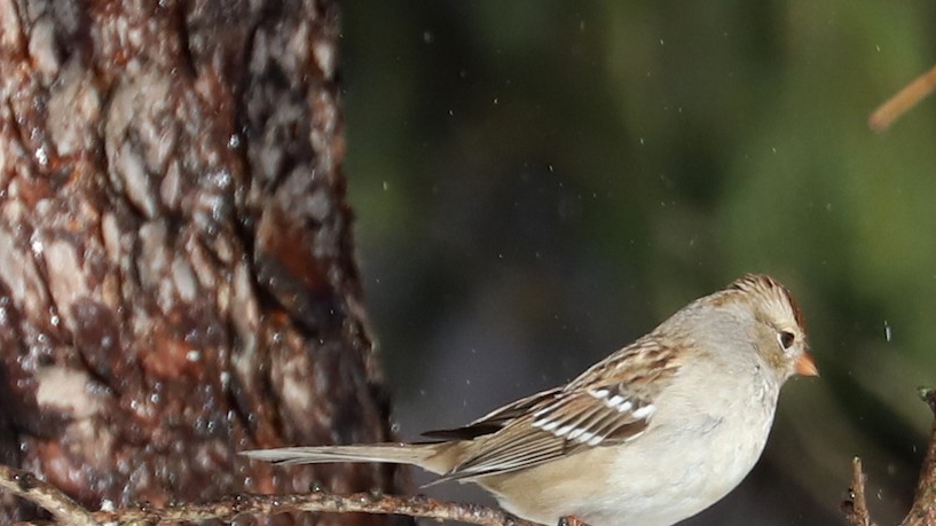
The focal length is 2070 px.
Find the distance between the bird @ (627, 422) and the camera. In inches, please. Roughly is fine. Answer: I'd estimate 21 in.
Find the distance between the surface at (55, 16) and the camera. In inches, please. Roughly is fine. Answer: I'd estimate 20 in.
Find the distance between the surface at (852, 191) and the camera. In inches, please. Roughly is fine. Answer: I'd estimate 24 in.
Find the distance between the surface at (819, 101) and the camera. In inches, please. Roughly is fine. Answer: I'd estimate 24 in.
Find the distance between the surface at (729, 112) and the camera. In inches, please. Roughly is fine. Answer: I'd estimate 25 in.
